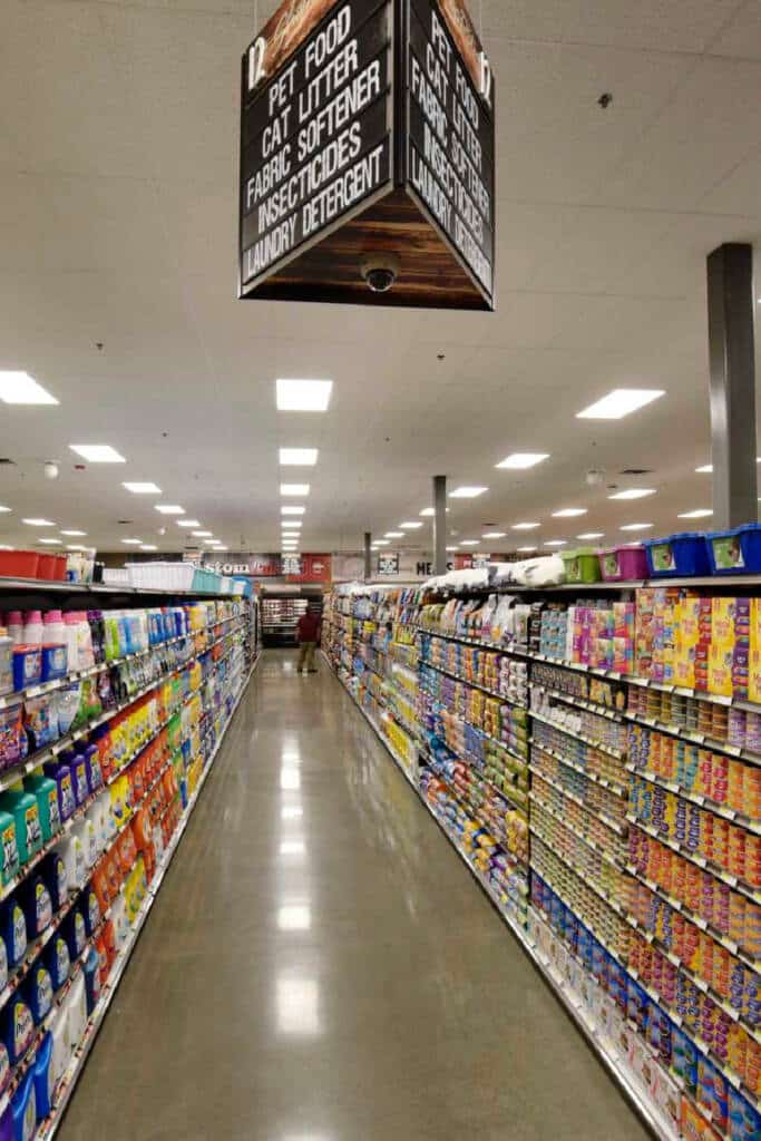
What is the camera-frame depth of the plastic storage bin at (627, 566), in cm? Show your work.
Edges: (600, 564), (647, 564)
Real size across the view ≈ 20.7 cm
Apparent size = 647 − 600 = 47 px
Focal length ≈ 690 px
Depth = focal length × real size ÷ apparent size = 690 × 20.7 ÷ 47 = 303.9 cm
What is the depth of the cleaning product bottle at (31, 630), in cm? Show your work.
Edges: (34, 610), (31, 645)
Real size across the view ≈ 14.5 cm
Apparent size = √((34 − 31)² + (645 − 610)²) = 35 px
Depth = focal length × real size ÷ apparent size = 690 × 14.5 ÷ 35 = 285.9 cm
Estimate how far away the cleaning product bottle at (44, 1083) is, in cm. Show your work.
Edges: (44, 1036), (44, 1120)
Real size across the view ≈ 30.6 cm
Apparent size = 1120 − 1036 = 84 px
Depth = focal length × real size ÷ apparent size = 690 × 30.6 ÷ 84 = 251.4 cm
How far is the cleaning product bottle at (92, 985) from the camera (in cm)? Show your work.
Edges: (89, 949), (93, 1011)
Real size across the view ≈ 28.5 cm
Apparent size = √((93 − 89)² + (1011 − 949)²) = 62 px
Depth = focal length × real size ÷ apparent size = 690 × 28.5 ÷ 62 = 317.2 cm
